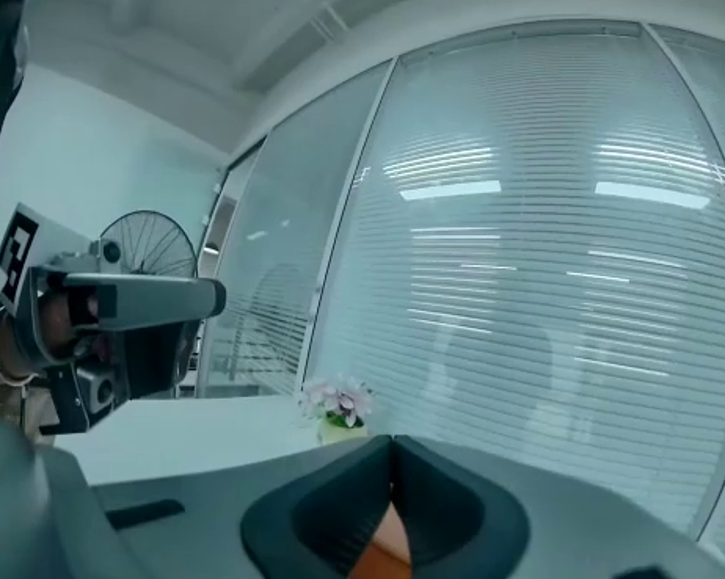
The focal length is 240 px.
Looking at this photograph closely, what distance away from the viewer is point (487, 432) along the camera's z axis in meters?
0.373

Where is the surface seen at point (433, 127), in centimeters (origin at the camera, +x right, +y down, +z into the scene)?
(20.5, -50.9, 65.6)

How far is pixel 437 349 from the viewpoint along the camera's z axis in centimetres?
48.6

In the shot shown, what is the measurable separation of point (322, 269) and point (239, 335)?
637 millimetres

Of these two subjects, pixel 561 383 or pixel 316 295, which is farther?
pixel 316 295

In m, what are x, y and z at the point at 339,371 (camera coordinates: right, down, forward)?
(-0.067, 0.227, 0.641)

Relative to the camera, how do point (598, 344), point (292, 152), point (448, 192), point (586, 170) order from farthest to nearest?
point (292, 152), point (448, 192), point (586, 170), point (598, 344)

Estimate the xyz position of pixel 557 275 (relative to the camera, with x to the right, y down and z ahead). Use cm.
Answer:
(36.9, -3.8, 36.7)

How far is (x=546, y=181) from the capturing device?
0.416 meters

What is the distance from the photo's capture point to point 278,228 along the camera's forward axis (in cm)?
104.4

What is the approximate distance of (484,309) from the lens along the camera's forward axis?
0.443 meters

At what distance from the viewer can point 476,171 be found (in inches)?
20.96

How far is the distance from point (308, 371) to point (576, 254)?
0.740 meters

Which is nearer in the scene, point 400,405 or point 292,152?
point 400,405

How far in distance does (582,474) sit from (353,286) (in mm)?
695

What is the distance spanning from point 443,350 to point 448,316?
0.251 ft

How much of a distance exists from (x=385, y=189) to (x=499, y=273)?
0.434 m

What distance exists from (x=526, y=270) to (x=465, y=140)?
0.415 m

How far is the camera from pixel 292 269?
888 mm

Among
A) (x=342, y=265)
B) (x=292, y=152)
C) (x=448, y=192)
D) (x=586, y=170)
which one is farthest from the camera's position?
(x=292, y=152)

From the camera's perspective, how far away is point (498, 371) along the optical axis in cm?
39.4

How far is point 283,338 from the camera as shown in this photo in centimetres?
83.0
